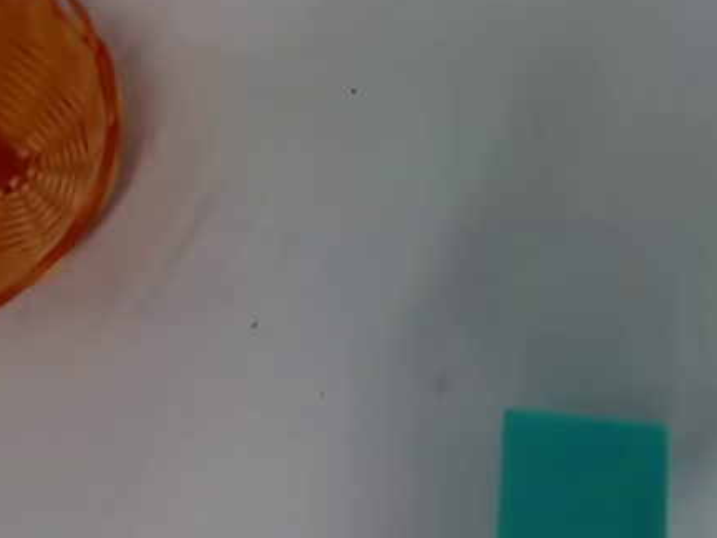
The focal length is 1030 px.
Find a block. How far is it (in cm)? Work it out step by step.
Location: (585, 475)
Endpoints: (500, 473), (668, 473)
Size in the image = 668 - 500 = 168 px
Actual size ≈ 4.3 cm
Depth = focal length × actual size / size in the image = 1030 × 4.3 / 168 = 26.4 cm
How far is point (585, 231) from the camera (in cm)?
32.0
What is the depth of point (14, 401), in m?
0.34
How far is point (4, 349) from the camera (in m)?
0.34
